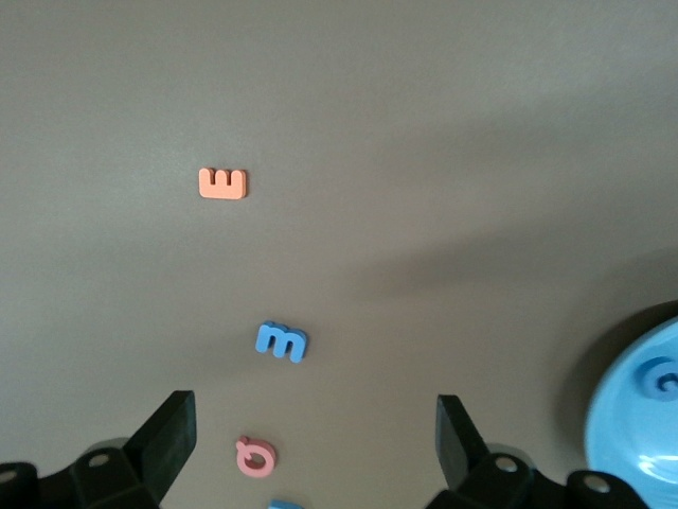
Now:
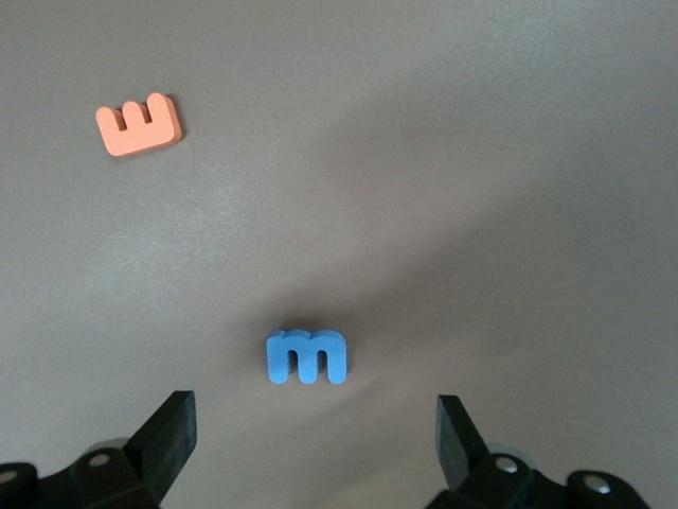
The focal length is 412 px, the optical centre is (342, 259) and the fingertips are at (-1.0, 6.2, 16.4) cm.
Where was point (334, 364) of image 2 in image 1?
[295, 350]
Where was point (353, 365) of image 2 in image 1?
[306, 353]
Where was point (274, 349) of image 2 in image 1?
[263, 332]
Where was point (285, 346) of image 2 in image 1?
[270, 332]
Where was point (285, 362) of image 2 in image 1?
[267, 341]
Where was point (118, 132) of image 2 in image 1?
[209, 184]
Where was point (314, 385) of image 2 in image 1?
[281, 359]
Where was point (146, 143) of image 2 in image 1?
[224, 196]
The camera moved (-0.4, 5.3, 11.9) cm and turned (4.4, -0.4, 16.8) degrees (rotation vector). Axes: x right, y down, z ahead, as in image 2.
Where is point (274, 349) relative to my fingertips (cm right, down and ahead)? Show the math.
In image 1: (263, 332)
Lens distortion: small
Without the rotation = (263, 332) rotated by (-4.4, 0.4, -16.8) degrees = (294, 384)
Shift in y = 384 − 349 = 35 px
Pixels from centre = 384 − 259 = 125 px
Depth = (focal length × move down − pixels from centre × move ahead) ÷ shift = (412 × 5.3 − 125 × 11.9) ÷ 35 = (2183.6 − 1487.5) ÷ 35 = 696.1 ÷ 35 = 19.9 cm
Right of the camera = (x − centre x) × depth ÷ focal length = (274 − 342) × 19.9 ÷ 412 = -3.3 cm
Down from the camera = (y − centre y) × depth ÷ focal length = (349 − 259) × 19.9 ÷ 412 = 4.3 cm
Offset = (right, down, depth) − fingertips = (-3.3, 4.3, 19.9) − (-1.0, 6.2, 16.4) = (-2.3, -1.9, 3.5) cm
Between the fingers? no
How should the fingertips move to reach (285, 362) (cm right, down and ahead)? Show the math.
In image 1: (267, 341)
Lens distortion: small
Without the rotation = (267, 341) rotated by (-4.4, 0.4, -16.8) degrees = (301, 392)
Shift in y = 392 − 362 = 30 px
Pixels from centre = 392 − 259 = 133 px
Depth = (focal length × move down − pixels from centre × move ahead) ÷ shift = (412 × 5.3 − 133 × 11.9) ÷ 30 = (2183.6 − 1582.7) ÷ 30 = 600.9 ÷ 30 = 20.0 cm
Right of the camera = (x − centre x) × depth ÷ focal length = (285 − 342) × 20.0 ÷ 412 = -2.8 cm
Down from the camera = (y − centre y) × depth ÷ focal length = (362 − 259) × 20.0 ÷ 412 = 5.0 cm
Offset = (right, down, depth) − fingertips = (-2.8, 5.0, 20.0) − (-1.0, 6.2, 16.4) = (-1.8, -1.2, 3.6) cm
Between the fingers? no
